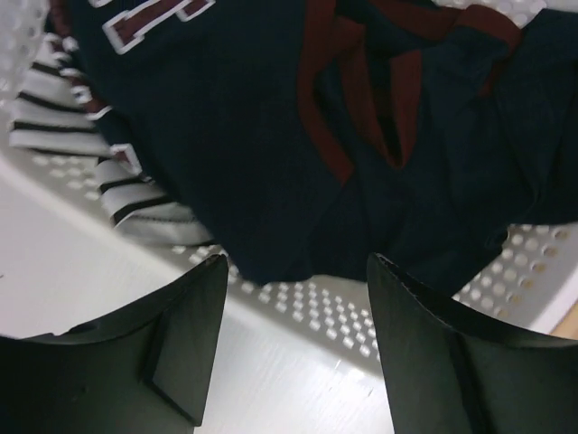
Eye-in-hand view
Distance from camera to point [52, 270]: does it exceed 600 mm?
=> No.
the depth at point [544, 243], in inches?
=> About 8.4 in.
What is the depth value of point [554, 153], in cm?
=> About 20.9 cm.
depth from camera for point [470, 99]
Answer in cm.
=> About 22.4 cm.
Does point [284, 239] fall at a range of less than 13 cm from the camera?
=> No.
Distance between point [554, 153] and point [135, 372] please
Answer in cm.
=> About 24.4 cm.
